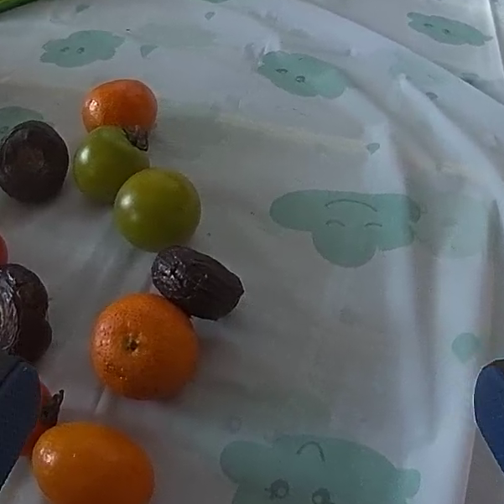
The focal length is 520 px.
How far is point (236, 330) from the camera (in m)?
0.20
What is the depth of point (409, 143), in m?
0.27
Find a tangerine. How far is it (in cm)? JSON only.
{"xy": [125, 101], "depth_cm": 25.3}
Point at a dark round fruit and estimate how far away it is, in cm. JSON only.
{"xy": [32, 158], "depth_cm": 23.7}
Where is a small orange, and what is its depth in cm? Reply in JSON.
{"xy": [143, 340], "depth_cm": 16.4}
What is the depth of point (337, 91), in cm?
30.2
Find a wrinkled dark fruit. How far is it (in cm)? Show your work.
Location: (190, 279)
Opposite edges: (157, 256), (233, 308)
Size in pixels = √((233 − 157)² + (308 − 256)²) = 92 px
True size ≈ 3.4 cm
Depth = focal length × true size ÷ size in pixels = 520 × 3.4 ÷ 92 = 19.2 cm
